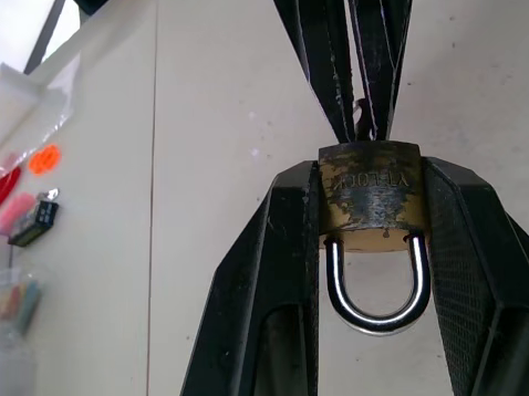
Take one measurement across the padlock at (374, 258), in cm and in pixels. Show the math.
Physical size: about 3.8 cm
Edges: (371, 141), (377, 335)
Size in pixels = sqrt((377 - 371)^2 + (335 - 141)^2) = 194 px
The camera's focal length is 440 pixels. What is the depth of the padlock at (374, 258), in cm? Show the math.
Distance from the camera = focal length * physical size / size in pixels = 440 * 3.8 / 194 = 8.6 cm
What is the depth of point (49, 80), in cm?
63.3
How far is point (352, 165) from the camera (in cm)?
9.1
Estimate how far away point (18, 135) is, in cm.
57.8
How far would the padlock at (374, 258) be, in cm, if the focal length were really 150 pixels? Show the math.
Distance from the camera = focal length * physical size / size in pixels = 150 * 3.8 / 194 = 2.9 cm
